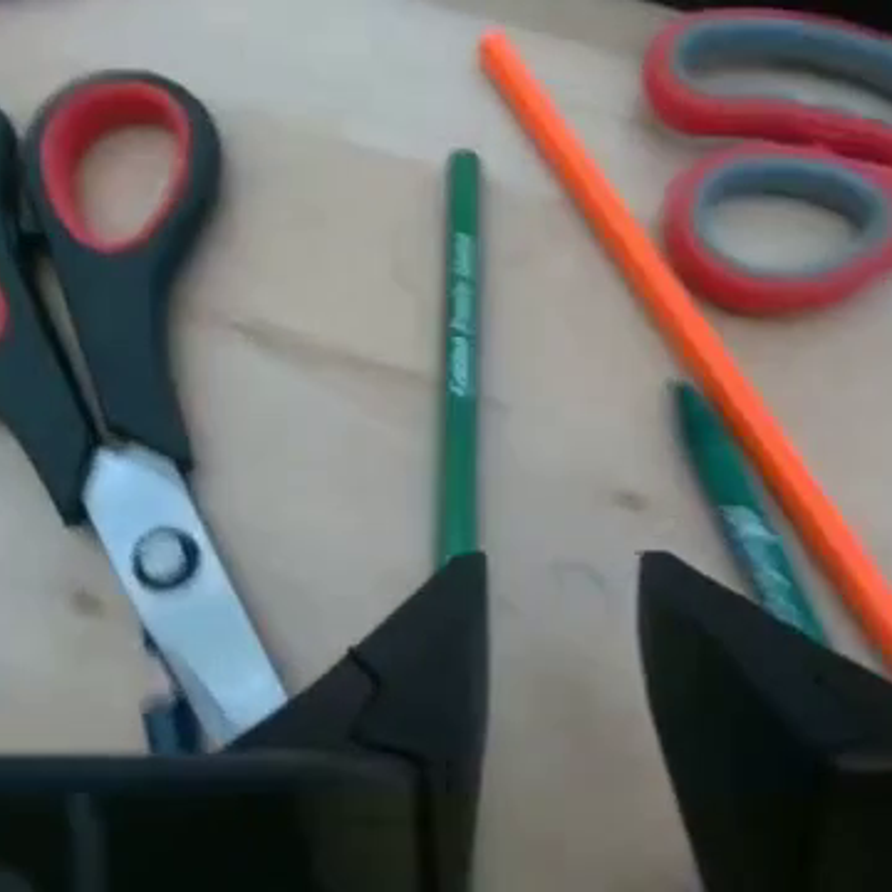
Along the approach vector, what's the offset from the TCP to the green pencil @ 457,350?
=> 6 cm
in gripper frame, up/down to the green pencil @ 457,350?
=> 2 cm up
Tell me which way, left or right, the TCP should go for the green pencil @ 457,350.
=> Left
